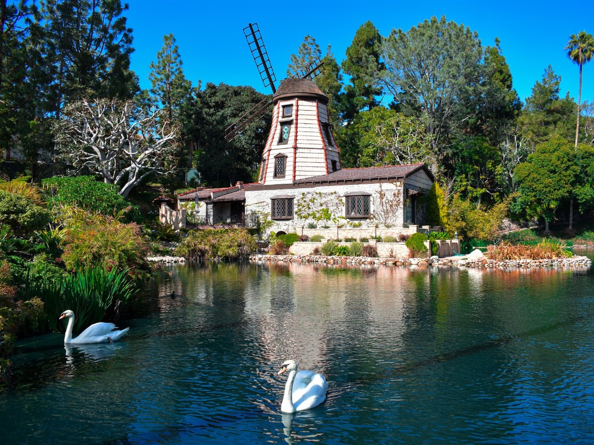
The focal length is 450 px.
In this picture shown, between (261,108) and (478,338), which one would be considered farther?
(261,108)

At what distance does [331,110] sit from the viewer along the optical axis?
52344 mm

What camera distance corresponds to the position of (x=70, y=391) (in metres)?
7.63

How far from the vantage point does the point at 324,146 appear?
36844mm

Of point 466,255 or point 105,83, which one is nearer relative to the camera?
point 466,255

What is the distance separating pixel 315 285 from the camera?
1933 cm

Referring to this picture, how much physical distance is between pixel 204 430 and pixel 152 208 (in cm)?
3992

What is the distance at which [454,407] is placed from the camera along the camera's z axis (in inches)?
275

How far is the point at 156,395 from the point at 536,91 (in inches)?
2809

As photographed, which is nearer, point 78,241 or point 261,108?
point 78,241

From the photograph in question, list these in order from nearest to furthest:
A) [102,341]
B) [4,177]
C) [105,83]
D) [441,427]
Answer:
[441,427], [102,341], [4,177], [105,83]

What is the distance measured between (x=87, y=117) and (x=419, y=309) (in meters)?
30.5

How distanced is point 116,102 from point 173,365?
33.2 metres

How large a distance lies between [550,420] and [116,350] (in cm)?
842

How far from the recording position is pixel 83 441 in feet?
19.7

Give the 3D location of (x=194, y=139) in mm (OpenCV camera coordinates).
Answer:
(-11841, -9506, 51562)

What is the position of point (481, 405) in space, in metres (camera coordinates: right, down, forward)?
(2.88, 2.88, 7.02)

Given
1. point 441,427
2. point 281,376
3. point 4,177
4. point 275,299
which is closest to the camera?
point 441,427

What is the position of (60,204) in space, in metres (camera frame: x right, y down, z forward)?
(-10.43, -0.80, 19.73)

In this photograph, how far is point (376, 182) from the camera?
107ft

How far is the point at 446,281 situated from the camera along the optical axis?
2011cm

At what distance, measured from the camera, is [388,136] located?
4569 centimetres

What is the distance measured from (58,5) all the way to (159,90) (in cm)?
1388
